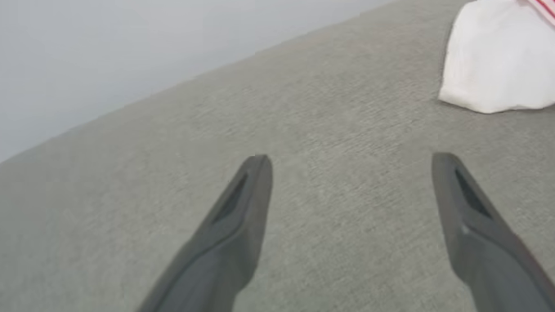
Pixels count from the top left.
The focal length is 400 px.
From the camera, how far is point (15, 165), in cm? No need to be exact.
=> 38
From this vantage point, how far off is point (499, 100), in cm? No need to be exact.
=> 24
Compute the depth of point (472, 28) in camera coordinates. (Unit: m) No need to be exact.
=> 0.29
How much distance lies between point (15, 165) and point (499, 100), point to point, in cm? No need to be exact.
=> 39
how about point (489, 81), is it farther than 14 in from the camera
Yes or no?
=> no
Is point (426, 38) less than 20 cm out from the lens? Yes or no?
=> no
